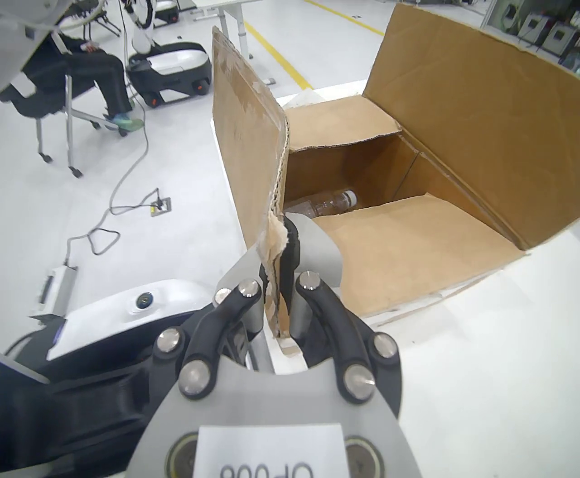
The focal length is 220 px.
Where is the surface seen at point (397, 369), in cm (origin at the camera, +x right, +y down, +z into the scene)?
(3.6, 4.1, 6.3)

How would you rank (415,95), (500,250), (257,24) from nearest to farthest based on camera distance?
(500,250)
(415,95)
(257,24)

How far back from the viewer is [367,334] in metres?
0.07

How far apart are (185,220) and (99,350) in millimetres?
742

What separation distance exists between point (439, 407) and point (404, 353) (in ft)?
0.23

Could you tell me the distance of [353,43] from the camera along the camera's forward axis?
7.454 ft

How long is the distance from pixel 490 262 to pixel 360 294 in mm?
125

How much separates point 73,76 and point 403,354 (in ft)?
6.83

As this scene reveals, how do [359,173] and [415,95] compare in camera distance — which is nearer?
[415,95]

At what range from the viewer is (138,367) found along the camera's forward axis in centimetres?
60.5

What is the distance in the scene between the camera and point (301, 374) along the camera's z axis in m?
0.06

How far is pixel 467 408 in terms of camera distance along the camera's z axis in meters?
0.24

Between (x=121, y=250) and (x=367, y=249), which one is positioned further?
(x=121, y=250)

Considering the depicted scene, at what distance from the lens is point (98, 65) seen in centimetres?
131.9

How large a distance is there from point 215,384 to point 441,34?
35.5 cm

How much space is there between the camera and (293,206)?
0.42 metres

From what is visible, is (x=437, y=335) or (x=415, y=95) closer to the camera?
(x=415, y=95)

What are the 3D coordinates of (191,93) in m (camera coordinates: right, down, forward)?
(-0.756, -1.243, 1.856)

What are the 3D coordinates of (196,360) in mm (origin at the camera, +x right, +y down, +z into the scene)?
(-23, 35, 60)

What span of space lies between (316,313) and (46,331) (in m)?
0.91

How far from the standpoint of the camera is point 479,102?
0.19 meters

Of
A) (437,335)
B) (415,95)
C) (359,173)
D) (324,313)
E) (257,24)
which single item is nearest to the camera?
(324,313)

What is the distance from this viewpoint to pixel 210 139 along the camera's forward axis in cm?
158.7
